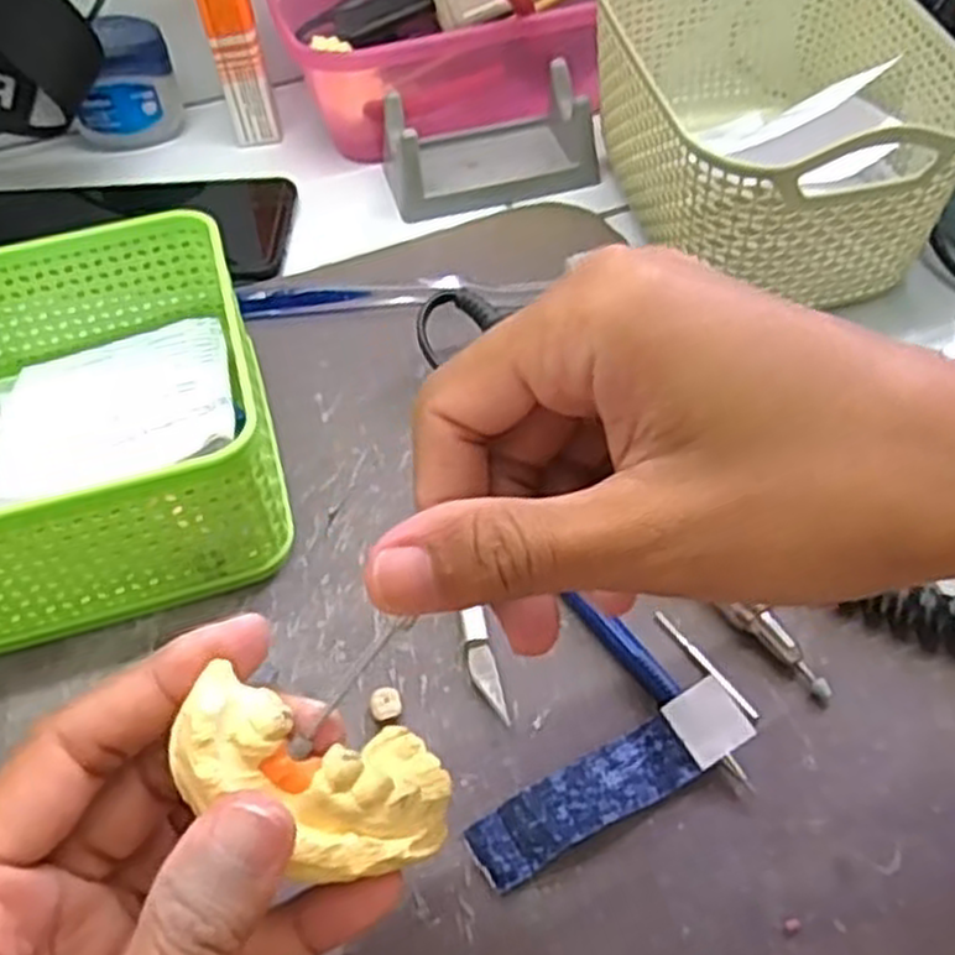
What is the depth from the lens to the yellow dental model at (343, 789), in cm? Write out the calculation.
Opposite edges: (168, 738), (444, 839)
Actual size across the line of sight ≈ 6.1 cm
Size in pixels = √((444 − 168)² + (839 − 738)²) = 294 px
Focal length ≈ 970 px
Depth = focal length × actual size ÷ size in pixels = 970 × 6.1 ÷ 294 = 20.1 cm
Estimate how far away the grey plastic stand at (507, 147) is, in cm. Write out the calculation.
Opposite edges: (383, 161), (592, 120)
Actual size across the line of sight ≈ 10.1 cm
Size in pixels = √((592 − 383)² + (161 − 120)²) = 213 px
Depth = focal length × actual size ÷ size in pixels = 970 × 10.1 ÷ 213 = 46.0 cm
